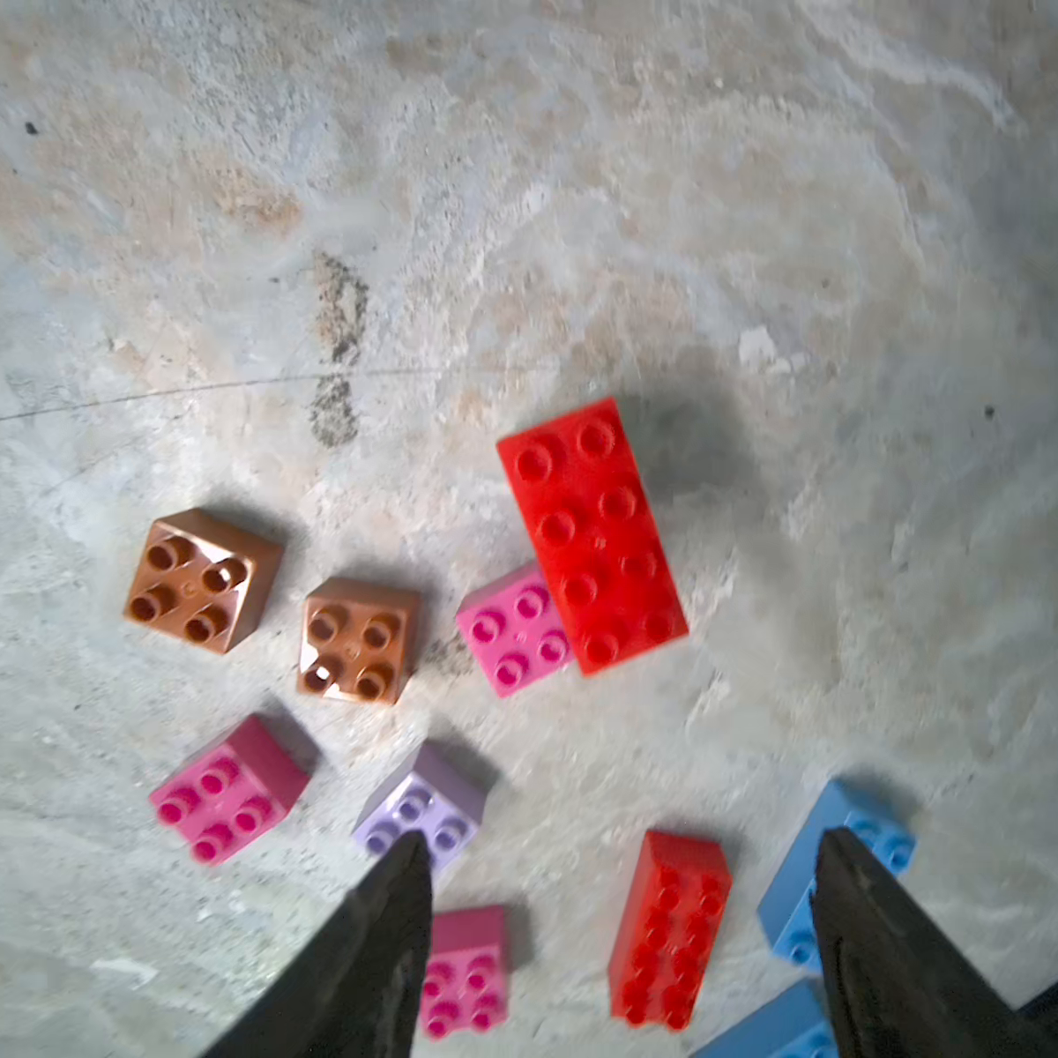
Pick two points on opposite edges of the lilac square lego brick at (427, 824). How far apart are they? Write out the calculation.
True size ≈ 3.5 cm
Edge pixels: (382, 783), (459, 854)
Size in pixels = √((459 − 382)² + (854 − 783)²) = 105 px
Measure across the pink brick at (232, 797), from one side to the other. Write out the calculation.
True size ≈ 3.2 cm
Edge pixels: (197, 754), (262, 833)
Size in pixels = √((262 − 197)² + (833 − 754)²) = 102 px
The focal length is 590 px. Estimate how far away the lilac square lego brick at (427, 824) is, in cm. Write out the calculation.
Depth = focal length × true size ÷ size in pixels = 590 × 3.5 ÷ 105 = 19.7 cm
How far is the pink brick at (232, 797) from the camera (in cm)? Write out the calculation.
Depth = focal length × true size ÷ size in pixels = 590 × 3.2 ÷ 102 = 18.5 cm
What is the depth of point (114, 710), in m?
0.205
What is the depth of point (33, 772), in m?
0.207
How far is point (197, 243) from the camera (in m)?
0.180
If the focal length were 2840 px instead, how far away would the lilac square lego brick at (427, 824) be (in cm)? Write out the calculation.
Depth = focal length × true size ÷ size in pixels = 2840 × 3.5 ÷ 105 = 94.7 cm
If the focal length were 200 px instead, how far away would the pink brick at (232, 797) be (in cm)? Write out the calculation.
Depth = focal length × true size ÷ size in pixels = 200 × 3.2 ÷ 102 = 6.3 cm
